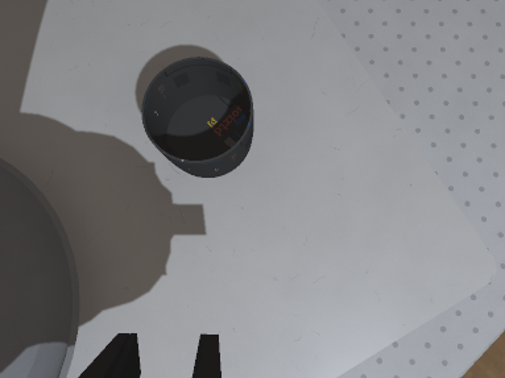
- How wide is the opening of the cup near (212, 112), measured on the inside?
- 2 in
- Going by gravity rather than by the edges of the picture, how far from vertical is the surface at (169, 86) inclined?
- 2 deg
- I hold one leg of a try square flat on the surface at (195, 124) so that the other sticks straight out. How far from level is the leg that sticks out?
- 90 deg
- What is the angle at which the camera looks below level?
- 79 deg
